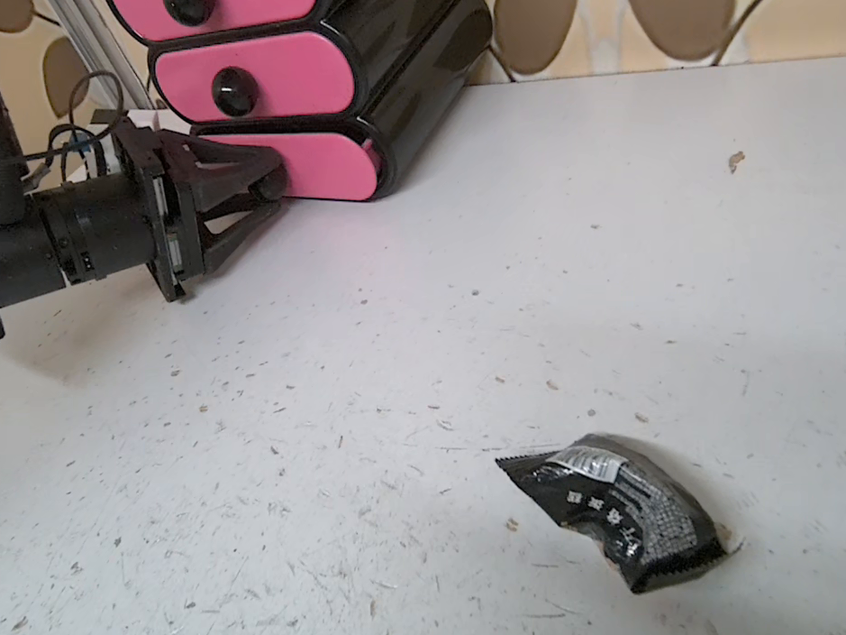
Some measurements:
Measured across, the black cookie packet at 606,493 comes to 3.5 cm.
